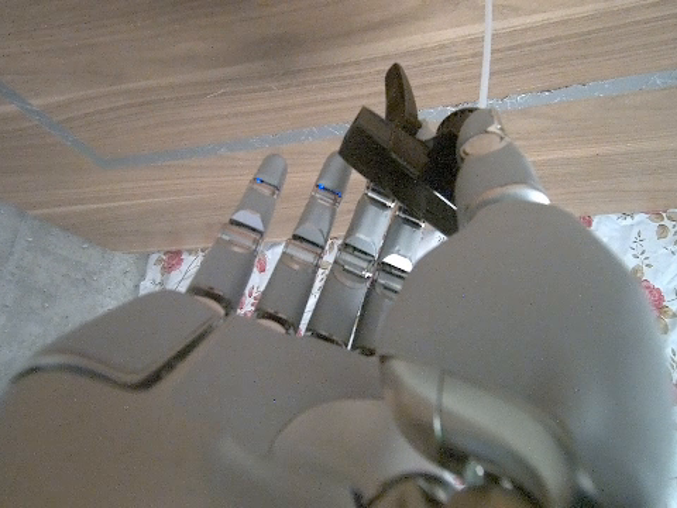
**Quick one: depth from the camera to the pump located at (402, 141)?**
Around 12.0 cm

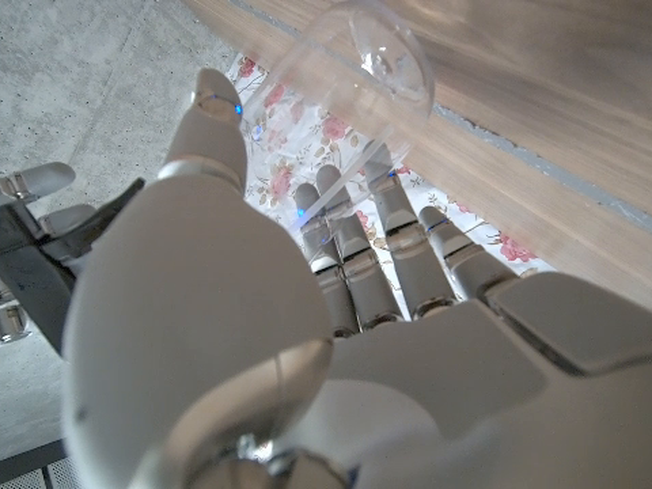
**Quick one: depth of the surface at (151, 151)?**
Around 80.8 cm

